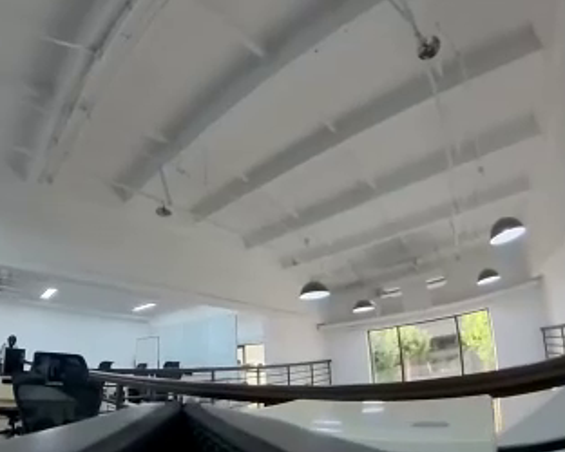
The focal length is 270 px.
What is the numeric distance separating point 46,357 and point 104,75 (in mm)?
2300

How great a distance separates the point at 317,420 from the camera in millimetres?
388

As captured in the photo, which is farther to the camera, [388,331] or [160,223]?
[388,331]

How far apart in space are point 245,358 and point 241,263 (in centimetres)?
194.2

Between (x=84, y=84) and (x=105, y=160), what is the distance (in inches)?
52.45

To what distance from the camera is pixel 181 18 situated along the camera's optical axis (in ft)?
6.430

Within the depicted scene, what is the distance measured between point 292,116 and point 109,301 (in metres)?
4.337

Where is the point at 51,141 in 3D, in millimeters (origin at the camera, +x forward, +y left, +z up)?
(2266, 2402, 1056)

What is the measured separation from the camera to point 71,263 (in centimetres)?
298.6

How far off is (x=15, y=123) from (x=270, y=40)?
109.33 inches

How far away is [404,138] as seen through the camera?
12.471 ft

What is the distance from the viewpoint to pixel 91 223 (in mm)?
3360

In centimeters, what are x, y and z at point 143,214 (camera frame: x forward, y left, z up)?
(407.0, 221.1, 25.0)

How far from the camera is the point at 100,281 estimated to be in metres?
3.254

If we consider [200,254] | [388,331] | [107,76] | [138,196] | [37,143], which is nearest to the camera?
[107,76]

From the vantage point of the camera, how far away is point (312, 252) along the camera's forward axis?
5.774 m

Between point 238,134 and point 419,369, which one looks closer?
point 238,134

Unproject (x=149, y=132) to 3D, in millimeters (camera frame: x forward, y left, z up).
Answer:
(2892, 1467, 1143)

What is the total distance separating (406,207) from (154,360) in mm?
5263

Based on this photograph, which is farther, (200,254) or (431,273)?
(431,273)

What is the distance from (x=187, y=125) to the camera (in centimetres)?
298.5

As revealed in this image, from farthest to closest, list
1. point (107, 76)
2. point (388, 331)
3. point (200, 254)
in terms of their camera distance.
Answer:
point (388, 331) > point (200, 254) > point (107, 76)

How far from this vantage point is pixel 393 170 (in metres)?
4.451
